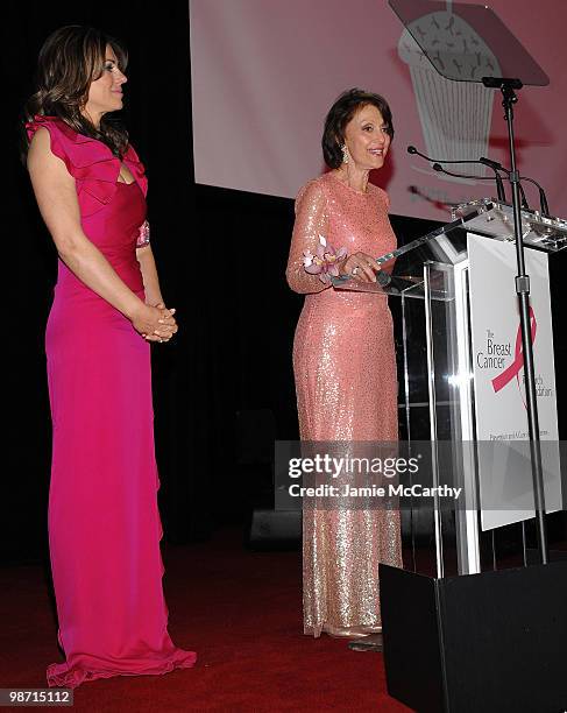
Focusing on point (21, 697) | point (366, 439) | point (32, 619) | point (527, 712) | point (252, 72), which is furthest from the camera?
point (252, 72)

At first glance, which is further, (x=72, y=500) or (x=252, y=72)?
(x=252, y=72)

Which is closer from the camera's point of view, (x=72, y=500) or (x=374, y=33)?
(x=72, y=500)

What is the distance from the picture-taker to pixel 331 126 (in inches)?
114

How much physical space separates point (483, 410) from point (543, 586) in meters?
0.38

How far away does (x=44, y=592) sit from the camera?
3.89 meters

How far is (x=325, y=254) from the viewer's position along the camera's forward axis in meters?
2.23

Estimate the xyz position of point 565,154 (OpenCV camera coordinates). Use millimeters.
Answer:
(1854, -1329, 5781)

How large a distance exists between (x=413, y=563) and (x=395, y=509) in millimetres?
712

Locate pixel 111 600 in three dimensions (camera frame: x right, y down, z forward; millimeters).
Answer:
(-446, 632, 2275)

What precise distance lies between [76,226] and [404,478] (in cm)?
108

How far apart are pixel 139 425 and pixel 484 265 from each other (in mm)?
1005

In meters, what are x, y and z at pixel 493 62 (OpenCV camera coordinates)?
(0.50, -0.70, 2.09)

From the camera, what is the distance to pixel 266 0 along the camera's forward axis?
465 cm

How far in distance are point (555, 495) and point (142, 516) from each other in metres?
1.06

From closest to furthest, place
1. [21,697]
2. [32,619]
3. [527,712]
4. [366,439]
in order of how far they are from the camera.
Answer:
[527,712], [21,697], [366,439], [32,619]

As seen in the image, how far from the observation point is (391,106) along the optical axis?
4977mm

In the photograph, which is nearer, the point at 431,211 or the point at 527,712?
the point at 527,712

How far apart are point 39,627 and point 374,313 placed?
5.32ft

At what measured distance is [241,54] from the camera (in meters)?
4.66

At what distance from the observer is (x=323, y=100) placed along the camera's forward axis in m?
4.82

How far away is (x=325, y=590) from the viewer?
269cm

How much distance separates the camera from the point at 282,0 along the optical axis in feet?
15.3
